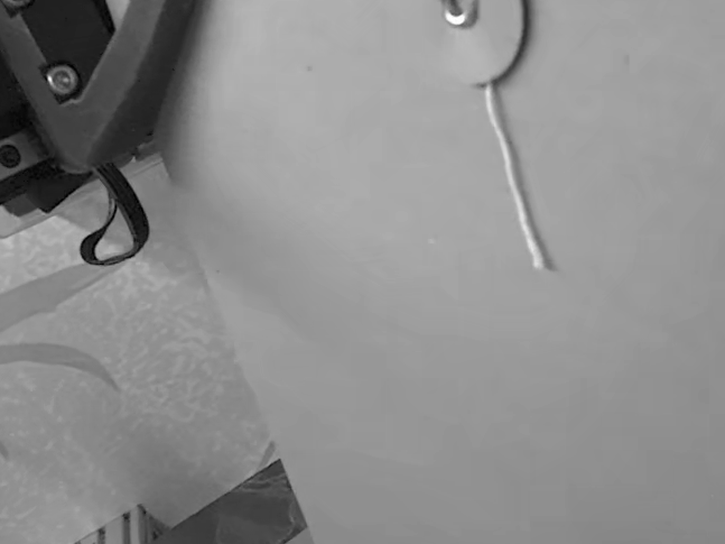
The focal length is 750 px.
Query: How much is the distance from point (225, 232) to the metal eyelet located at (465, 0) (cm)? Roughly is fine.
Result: Roughly 12 cm in a straight line.
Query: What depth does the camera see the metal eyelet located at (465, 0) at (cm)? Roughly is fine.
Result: 12 cm, roughly.
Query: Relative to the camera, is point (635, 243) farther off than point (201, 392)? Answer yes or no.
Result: No
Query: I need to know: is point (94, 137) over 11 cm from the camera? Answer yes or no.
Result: Yes
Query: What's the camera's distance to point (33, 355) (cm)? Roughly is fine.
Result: About 78 cm.
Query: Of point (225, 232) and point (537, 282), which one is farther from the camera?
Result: It's point (225, 232).
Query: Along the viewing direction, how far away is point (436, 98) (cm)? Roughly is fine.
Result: Maybe 13 cm.
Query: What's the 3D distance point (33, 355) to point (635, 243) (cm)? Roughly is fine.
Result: It's about 76 cm.
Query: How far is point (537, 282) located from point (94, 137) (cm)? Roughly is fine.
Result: About 12 cm.
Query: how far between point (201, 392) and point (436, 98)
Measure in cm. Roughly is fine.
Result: The distance is about 75 cm.
